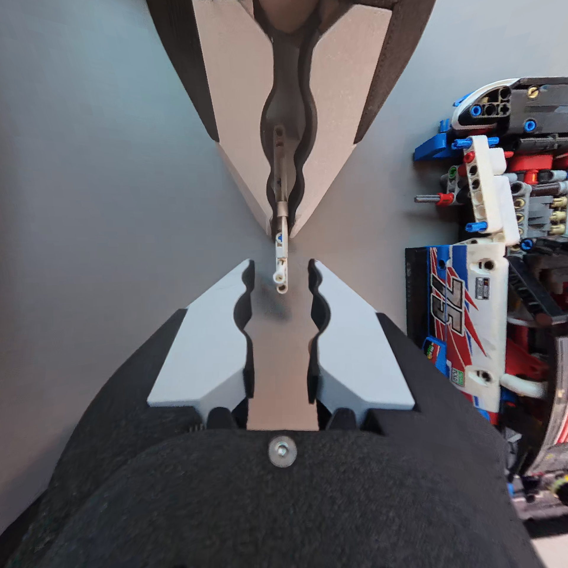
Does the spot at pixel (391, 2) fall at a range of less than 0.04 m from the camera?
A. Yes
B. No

B.

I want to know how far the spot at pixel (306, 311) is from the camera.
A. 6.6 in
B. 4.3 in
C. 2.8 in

A.

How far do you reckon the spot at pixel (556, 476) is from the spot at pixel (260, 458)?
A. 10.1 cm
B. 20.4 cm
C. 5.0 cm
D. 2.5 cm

B.

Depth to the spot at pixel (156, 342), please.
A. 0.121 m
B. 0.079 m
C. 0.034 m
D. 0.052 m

B.

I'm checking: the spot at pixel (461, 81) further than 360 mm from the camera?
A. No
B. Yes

A.

